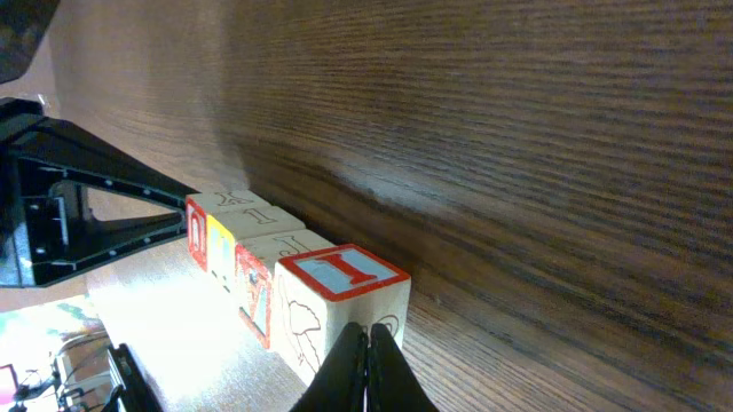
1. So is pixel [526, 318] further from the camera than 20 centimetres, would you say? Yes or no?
No.
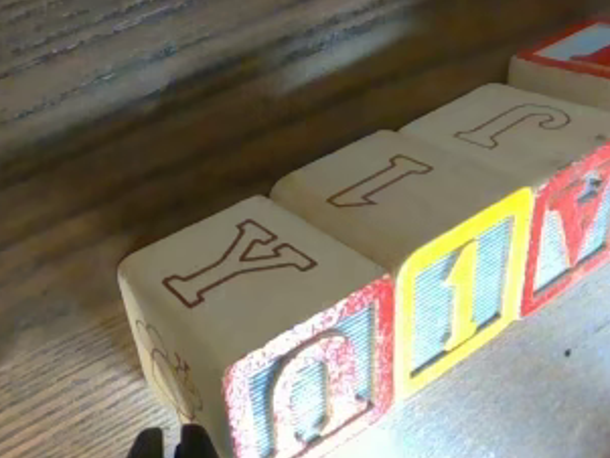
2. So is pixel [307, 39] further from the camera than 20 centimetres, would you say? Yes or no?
No.
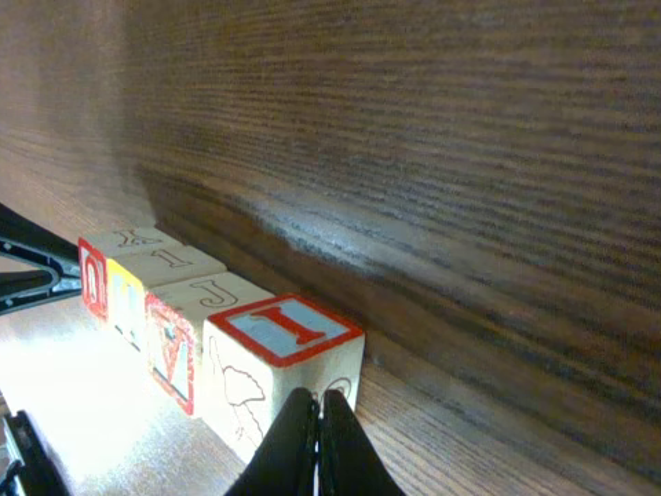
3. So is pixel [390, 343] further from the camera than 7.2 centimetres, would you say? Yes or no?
Yes.
